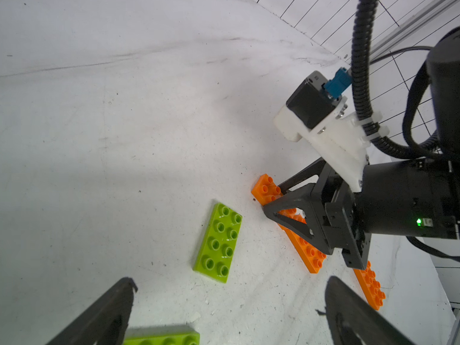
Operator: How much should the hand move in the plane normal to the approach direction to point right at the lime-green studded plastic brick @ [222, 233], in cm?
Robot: 0.2 cm to the right and 5.0 cm down
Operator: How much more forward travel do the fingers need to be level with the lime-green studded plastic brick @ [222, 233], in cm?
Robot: Approx. 8.5 cm
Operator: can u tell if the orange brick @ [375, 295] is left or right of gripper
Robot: Right
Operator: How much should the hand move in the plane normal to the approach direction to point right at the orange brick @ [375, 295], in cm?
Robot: 23.5 cm to the right and 20.7 cm down
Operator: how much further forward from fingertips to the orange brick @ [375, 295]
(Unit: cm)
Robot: Approx. 12.9 cm
